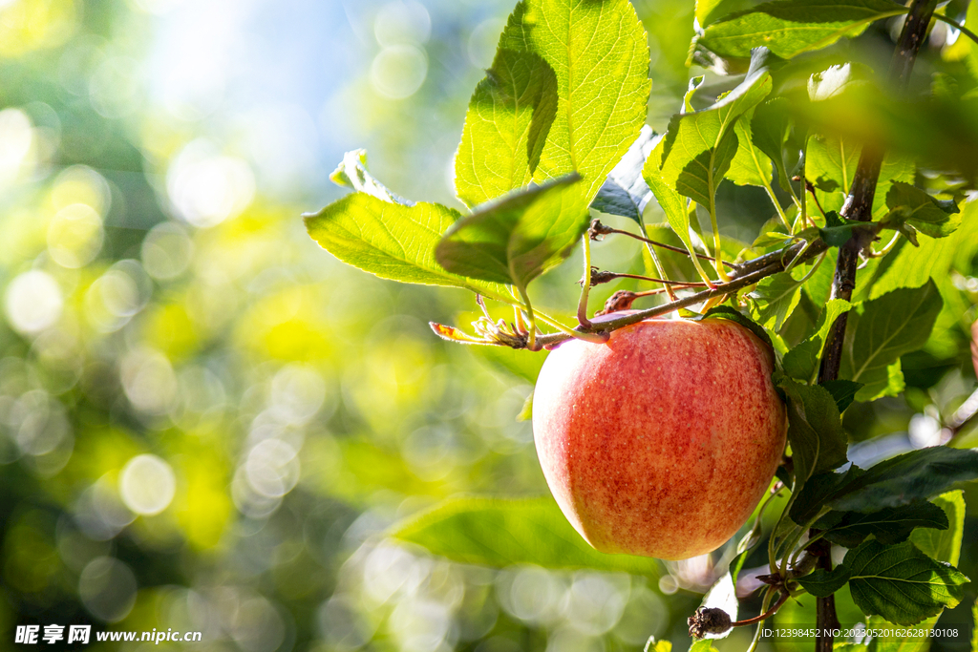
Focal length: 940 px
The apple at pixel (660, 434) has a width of three inches.
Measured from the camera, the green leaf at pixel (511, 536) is thirteen inches away.
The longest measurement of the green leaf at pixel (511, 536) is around four inches.
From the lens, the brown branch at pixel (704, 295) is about eleven inches away.
